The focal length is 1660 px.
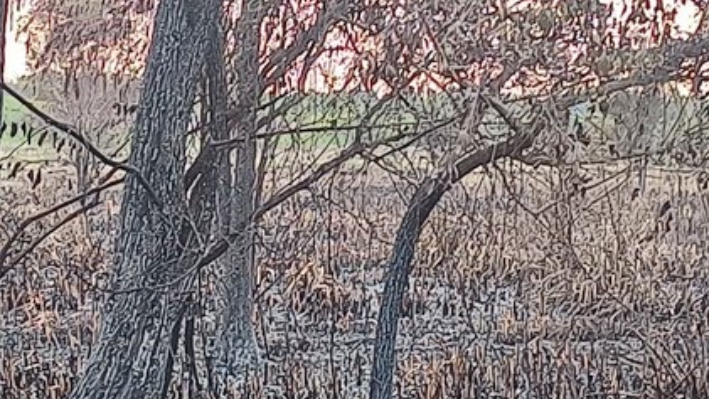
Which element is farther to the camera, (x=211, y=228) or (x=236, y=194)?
(x=236, y=194)

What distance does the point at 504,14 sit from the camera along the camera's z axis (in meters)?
5.35

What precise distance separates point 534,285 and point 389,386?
7.79 metres

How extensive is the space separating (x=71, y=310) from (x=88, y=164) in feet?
15.6

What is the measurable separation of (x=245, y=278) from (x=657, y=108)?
4.75 metres

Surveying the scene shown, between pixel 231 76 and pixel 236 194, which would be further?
pixel 236 194

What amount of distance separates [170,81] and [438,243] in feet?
29.0

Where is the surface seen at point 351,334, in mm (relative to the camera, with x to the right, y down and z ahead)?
(-24, 936, 11488)

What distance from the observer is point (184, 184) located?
623 centimetres

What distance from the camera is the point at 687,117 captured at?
5643 mm

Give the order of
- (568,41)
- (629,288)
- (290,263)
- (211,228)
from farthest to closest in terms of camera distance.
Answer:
(290,263), (629,288), (211,228), (568,41)

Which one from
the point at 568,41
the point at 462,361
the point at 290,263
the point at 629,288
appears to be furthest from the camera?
the point at 290,263

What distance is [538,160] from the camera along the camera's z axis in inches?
224

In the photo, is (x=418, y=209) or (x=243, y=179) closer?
(x=418, y=209)

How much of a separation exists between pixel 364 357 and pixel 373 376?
14.4 ft

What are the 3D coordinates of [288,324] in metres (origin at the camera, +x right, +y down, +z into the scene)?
(-0.47, 0.88, 11.73)

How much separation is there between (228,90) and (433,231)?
27.3ft

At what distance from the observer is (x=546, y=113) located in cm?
542

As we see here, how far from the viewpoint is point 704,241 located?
1516cm

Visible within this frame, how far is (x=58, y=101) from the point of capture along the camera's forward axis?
42.5 feet

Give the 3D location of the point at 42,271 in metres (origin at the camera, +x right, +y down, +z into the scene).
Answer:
(-2.72, 0.63, 14.52)

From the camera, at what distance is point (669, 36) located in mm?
5410

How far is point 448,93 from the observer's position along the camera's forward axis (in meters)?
5.55
